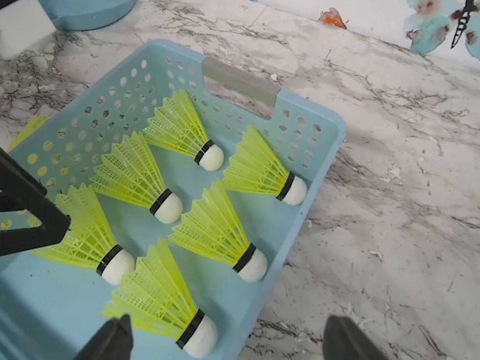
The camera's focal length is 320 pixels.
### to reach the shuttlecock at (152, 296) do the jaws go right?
Nope

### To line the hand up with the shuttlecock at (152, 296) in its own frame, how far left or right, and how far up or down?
It's 5.1 cm to the left and 10.2 cm down.

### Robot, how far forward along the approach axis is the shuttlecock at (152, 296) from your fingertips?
Around 10.4 cm to go.

